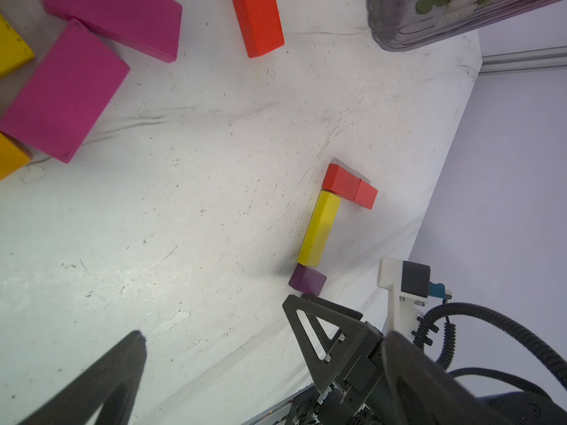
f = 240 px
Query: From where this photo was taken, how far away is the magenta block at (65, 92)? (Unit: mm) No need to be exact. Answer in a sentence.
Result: The distance from the camera to the magenta block at (65, 92) is 109 mm.
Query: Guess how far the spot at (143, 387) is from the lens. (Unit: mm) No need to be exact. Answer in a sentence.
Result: The camera sees the spot at (143, 387) at a depth of 202 mm.
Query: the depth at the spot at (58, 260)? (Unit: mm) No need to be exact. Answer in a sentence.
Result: The spot at (58, 260) lies at roughly 136 mm from the camera.
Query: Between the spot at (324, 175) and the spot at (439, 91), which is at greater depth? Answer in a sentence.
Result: Comparing how far the spot at (324, 175) and the spot at (439, 91) are from the camera, the farther is the spot at (439, 91).
